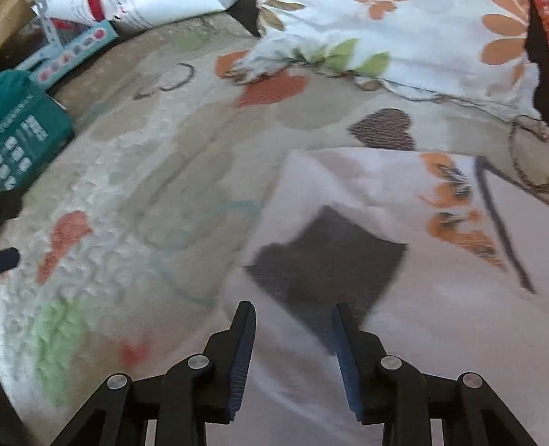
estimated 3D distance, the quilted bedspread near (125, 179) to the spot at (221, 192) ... 12.6 cm.
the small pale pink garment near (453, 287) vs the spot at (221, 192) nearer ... The small pale pink garment near (453, 287).
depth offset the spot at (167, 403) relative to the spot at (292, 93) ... -26.0 cm.
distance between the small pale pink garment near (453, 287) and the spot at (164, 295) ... 21.2 cm.
